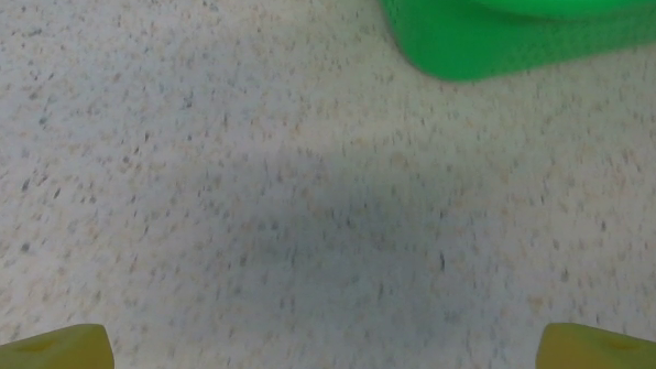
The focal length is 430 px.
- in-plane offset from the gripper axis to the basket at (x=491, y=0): 0.06 meters to the right; 0.06 meters up
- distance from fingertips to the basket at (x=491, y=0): 0.12 meters
